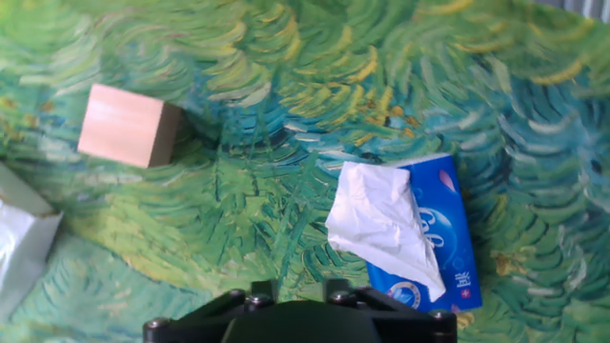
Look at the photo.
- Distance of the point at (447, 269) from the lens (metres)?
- 0.383 m.
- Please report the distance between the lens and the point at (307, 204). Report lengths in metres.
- 0.423 m.
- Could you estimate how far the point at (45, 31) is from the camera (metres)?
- 0.410 m.
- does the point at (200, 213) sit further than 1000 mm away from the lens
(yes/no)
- No.
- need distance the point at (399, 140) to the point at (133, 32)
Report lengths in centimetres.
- 27.6 cm.
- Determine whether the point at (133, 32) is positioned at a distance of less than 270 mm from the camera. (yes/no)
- No.
